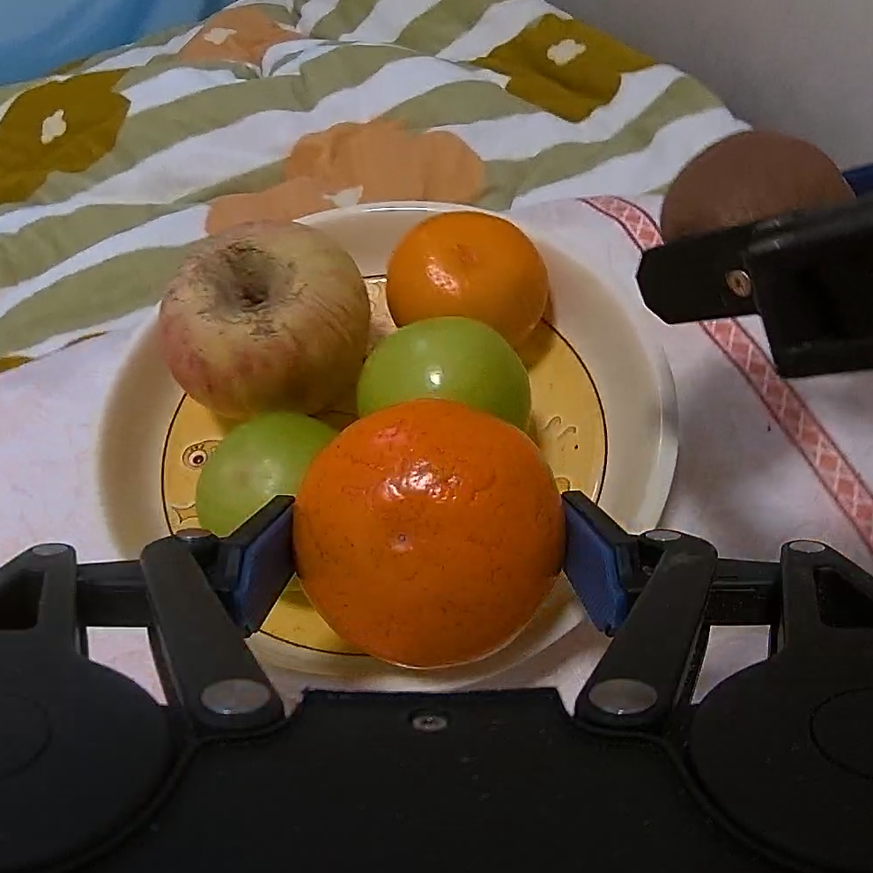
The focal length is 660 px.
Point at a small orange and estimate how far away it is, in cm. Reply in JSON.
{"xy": [429, 516], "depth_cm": 12.5}
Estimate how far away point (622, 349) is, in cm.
22.6
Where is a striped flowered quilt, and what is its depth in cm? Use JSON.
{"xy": [18, 222], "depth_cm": 66.0}
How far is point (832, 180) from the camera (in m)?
0.135
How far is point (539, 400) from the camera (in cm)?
23.7
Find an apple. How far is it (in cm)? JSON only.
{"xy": [262, 317], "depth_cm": 19.8}
